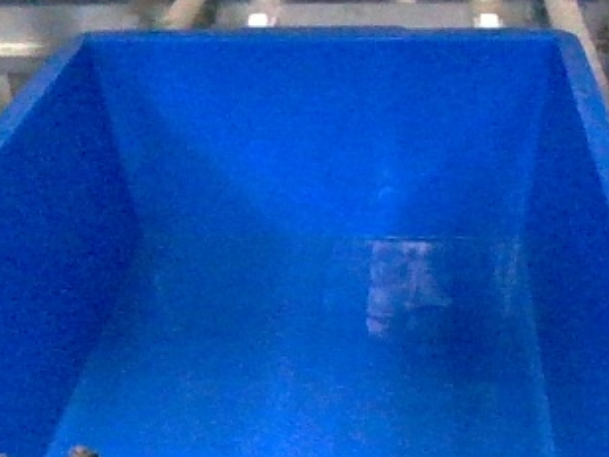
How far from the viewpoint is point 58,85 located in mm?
569

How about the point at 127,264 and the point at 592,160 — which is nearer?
the point at 592,160

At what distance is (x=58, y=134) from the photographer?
55.4cm

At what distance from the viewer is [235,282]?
633 mm

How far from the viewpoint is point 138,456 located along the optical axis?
490 mm

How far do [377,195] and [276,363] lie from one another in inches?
6.73

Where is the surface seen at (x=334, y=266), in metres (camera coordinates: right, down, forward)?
(0.024, 0.032, 0.639)

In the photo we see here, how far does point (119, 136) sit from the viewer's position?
2.121 feet

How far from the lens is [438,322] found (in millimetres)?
575

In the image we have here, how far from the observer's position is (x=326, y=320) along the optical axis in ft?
1.926

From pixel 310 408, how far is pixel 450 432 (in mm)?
94

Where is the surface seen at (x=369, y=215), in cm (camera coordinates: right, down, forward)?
(5.4, -1.0, 65.5)

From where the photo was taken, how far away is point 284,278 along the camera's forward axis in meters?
0.633

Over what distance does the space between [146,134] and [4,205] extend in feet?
0.610

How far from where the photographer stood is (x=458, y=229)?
0.651 metres

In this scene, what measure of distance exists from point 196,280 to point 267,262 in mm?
59

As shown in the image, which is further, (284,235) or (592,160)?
(284,235)

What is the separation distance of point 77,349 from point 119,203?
140 millimetres

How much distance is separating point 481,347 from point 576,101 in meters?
0.180

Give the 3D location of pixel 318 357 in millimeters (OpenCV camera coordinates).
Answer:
(10, 92, 553)
